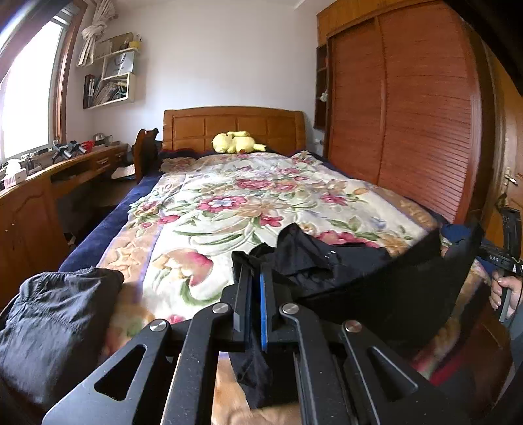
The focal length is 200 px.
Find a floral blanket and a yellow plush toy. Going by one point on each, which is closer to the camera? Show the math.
Floral blanket: at (211, 207), depth: about 80.7 cm
Yellow plush toy: at (240, 142), depth: about 171.0 cm
Compare the depths: 80.7 < 171.0
Closer to the camera: floral blanket
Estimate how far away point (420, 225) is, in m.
0.648
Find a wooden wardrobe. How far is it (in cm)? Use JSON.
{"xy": [407, 110], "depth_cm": 82.0}
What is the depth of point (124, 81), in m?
1.278
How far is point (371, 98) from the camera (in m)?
1.100
